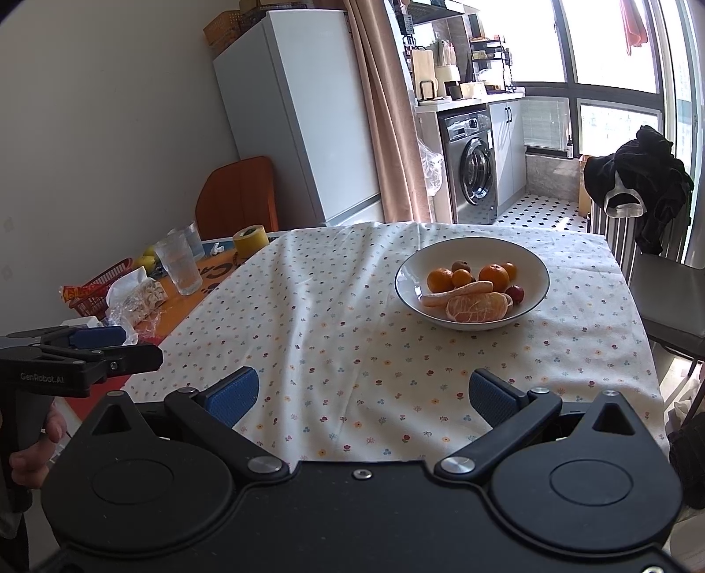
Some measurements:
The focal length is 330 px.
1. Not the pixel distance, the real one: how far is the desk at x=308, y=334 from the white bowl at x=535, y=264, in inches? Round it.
13 in
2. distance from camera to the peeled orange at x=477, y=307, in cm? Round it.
37 cm
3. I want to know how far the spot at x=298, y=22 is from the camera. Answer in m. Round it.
0.88 m
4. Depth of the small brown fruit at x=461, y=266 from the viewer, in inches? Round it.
18 in
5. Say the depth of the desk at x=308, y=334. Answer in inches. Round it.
17 in
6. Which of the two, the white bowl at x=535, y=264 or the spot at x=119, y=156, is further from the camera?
the spot at x=119, y=156
